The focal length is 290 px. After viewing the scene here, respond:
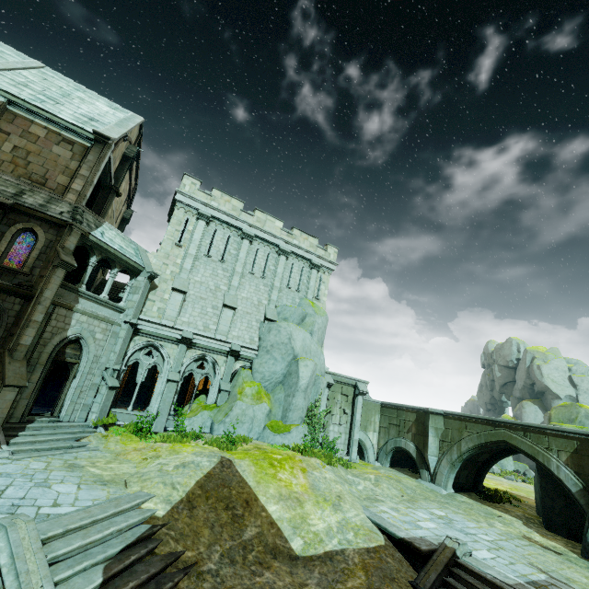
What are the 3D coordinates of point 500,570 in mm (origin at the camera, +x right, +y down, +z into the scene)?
(6515, 8731, 9328)

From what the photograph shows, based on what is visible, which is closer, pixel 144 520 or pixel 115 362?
pixel 144 520

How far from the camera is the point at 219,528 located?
924cm

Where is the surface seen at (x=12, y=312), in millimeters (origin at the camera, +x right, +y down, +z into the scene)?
(-11464, 729, 11969)

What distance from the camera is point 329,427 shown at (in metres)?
22.2

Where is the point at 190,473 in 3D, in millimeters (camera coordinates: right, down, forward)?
(-3902, 6686, 11000)

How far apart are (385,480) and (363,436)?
6.78m

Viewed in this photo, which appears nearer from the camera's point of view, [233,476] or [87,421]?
[233,476]

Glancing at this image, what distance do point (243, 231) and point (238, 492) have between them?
16.4 metres

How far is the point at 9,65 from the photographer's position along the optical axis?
1628cm

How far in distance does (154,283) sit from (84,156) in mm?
7581

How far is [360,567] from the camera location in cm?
908

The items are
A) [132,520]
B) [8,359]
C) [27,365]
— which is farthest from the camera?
[27,365]

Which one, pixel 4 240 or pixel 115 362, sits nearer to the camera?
pixel 4 240

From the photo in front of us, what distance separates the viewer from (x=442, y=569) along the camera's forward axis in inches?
364

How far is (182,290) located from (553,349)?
54306 mm

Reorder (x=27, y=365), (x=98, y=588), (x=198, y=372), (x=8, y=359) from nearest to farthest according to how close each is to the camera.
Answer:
(x=98, y=588) → (x=8, y=359) → (x=27, y=365) → (x=198, y=372)

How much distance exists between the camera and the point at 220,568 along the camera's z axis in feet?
26.0

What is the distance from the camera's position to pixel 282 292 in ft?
76.0

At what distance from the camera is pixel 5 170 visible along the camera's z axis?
13.8 meters

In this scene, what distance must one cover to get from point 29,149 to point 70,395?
12.2 meters

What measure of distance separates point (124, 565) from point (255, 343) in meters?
14.4

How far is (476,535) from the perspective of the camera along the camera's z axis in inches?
478
